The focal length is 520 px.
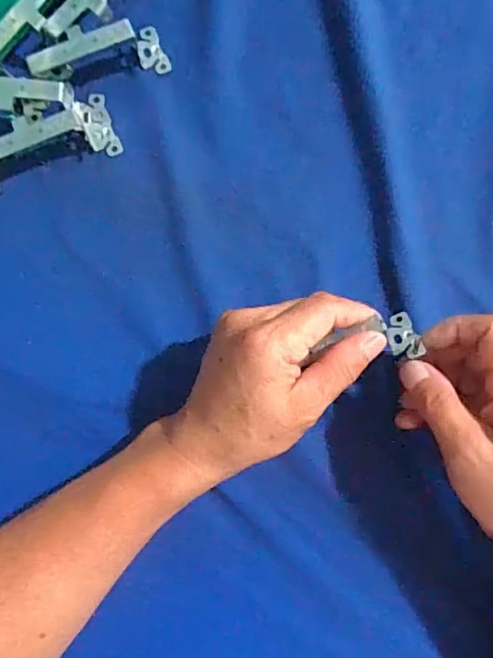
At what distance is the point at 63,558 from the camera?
0.275 meters

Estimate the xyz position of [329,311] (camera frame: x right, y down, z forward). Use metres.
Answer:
(0.045, -0.008, 0.283)

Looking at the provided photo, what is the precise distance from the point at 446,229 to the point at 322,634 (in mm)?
289

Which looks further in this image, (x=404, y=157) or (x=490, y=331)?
(x=404, y=157)

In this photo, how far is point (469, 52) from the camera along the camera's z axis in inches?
15.47

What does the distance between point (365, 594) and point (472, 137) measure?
32.2 cm

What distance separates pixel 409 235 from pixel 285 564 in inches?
9.34

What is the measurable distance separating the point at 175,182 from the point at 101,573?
26.1cm

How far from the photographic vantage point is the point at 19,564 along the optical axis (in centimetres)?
27.1

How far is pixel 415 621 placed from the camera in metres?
0.316

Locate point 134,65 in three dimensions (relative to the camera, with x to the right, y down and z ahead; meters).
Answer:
(-0.077, -0.179, 0.395)

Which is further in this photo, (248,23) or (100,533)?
(248,23)

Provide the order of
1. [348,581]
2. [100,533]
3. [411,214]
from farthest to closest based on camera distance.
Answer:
[411,214], [348,581], [100,533]

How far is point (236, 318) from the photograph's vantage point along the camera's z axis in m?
0.292

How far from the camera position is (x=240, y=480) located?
0.328m

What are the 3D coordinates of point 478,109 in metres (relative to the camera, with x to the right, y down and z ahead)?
(0.163, -0.150, 0.384)

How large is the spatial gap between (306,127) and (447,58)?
113 mm

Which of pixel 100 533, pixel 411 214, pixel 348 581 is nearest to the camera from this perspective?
pixel 100 533

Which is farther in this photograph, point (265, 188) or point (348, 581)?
point (265, 188)

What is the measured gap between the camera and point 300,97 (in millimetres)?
385

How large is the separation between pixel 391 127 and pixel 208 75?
133 millimetres

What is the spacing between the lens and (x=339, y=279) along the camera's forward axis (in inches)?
14.33

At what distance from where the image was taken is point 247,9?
15.68 inches
